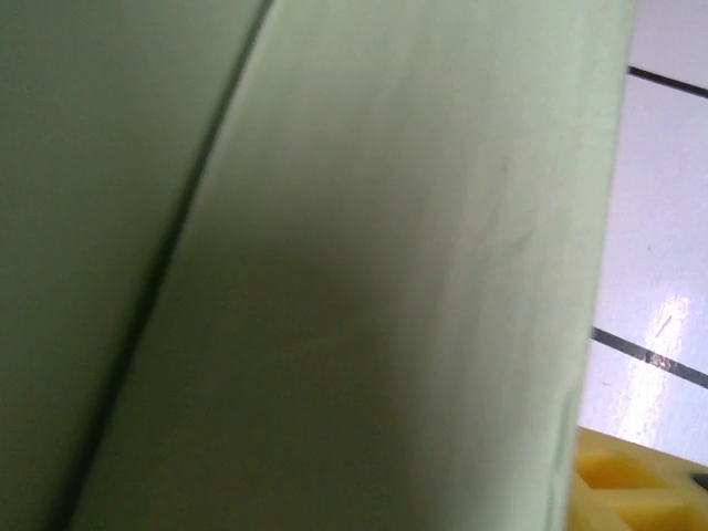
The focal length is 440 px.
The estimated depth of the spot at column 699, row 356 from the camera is 13 centimeters.
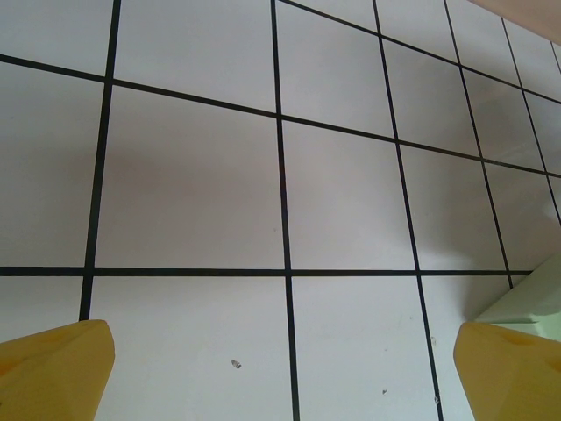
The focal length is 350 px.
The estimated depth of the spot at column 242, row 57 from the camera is 22 centimeters.
